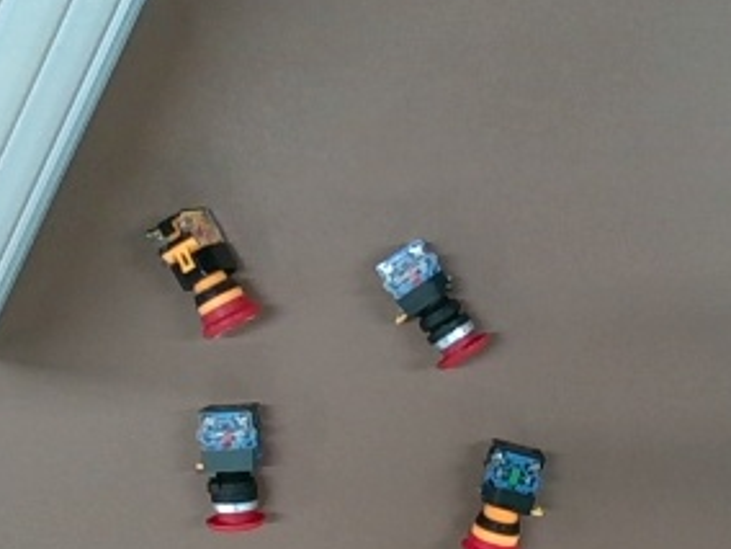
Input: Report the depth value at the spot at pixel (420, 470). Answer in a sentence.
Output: Its depth is about 64.1 cm.
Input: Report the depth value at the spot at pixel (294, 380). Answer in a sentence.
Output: Its depth is about 64.2 cm.
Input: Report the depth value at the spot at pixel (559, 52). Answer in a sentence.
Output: Its depth is about 61.8 cm.
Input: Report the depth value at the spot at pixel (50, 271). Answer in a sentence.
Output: Its depth is about 64.6 cm.
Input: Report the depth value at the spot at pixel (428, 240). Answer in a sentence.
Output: Its depth is about 63.1 cm.
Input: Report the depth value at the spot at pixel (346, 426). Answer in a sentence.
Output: Its depth is about 64.2 cm.
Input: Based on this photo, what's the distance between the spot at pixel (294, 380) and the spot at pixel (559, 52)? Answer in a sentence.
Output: That's roughly 26.1 cm.
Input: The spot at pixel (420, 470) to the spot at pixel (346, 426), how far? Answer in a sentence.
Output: The distance is about 5.6 cm.
